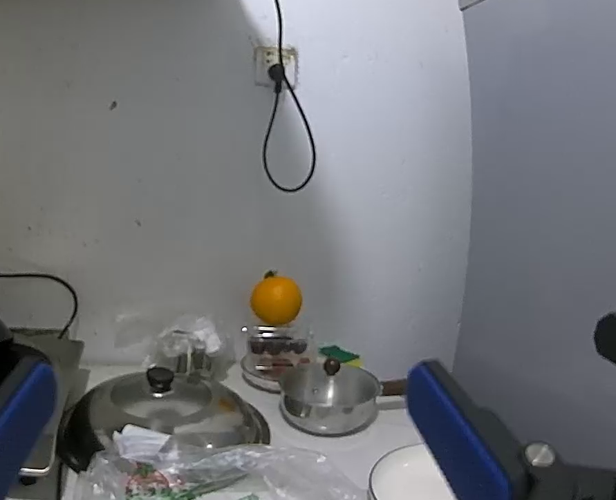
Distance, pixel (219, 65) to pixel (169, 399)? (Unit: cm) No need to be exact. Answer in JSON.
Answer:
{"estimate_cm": 65}
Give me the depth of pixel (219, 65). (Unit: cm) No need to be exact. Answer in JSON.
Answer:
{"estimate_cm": 81}
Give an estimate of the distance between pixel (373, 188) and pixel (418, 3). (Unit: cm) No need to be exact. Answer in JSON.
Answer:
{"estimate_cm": 53}
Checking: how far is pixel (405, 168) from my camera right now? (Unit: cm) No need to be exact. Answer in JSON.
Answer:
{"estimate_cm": 99}
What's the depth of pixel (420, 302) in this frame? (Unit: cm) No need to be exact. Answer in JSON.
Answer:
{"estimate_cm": 105}
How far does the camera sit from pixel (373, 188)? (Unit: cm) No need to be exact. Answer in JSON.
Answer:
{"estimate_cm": 96}
